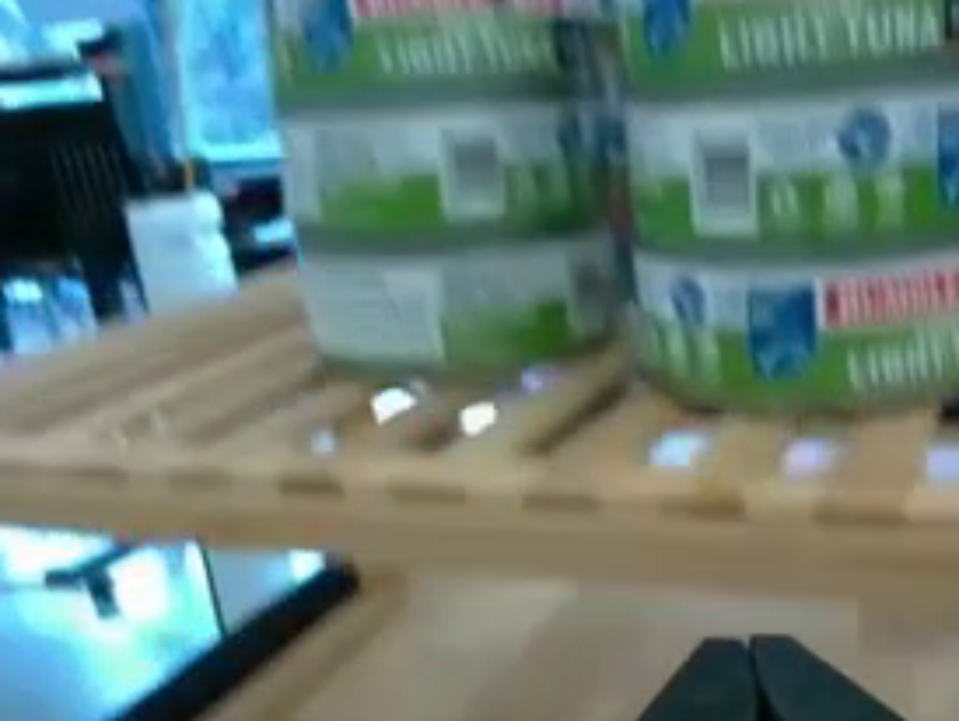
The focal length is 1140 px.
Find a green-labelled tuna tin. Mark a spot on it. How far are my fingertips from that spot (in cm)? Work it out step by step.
Where the fingertips would meet: pixel (748, 687), depth: about 11.0 cm
Green-labelled tuna tin: pixel (855, 334), depth: about 23.8 cm
Forward = object depth - fingertip depth = 23.8 - 11.0 = 12.8 cm
Right of the fingertips: about 3.4 cm
Down from the fingertips: about -5.2 cm
Straight-line distance = sqrt(forward^2 + right^2 + down^2) = sqrt(12.8^2 + 3.4^2 + (-5.2)^2) = 14.2 cm
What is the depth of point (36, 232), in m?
2.354
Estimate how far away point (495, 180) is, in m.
0.262
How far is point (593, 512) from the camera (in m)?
0.209
